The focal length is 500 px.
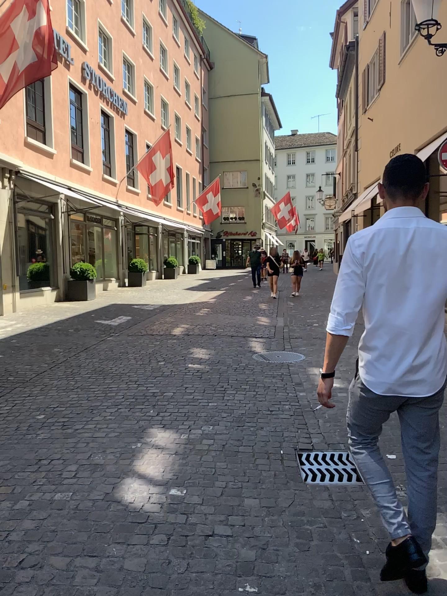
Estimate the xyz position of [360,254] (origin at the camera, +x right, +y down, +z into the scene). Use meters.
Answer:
(0.52, -0.16, 1.89)

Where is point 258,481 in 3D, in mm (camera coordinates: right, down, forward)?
(206, 1123, 3012)

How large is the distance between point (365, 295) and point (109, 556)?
1615mm

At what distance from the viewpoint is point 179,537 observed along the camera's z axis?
7.86ft

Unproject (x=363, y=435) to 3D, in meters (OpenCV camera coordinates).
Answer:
(0.58, 0.58, 2.07)

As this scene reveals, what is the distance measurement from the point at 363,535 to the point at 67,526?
1.47 meters

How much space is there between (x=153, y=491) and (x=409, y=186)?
2.14m

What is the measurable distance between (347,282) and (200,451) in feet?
6.57

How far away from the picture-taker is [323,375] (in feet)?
6.88

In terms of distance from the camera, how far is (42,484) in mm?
2992

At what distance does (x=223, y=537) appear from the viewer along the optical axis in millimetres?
2400

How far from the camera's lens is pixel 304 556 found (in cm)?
227

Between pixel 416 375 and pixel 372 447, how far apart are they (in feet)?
1.29

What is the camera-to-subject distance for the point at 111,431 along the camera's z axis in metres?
3.87

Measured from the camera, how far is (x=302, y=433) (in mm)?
3867

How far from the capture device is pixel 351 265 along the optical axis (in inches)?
75.7

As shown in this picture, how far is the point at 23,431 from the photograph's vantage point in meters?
3.93
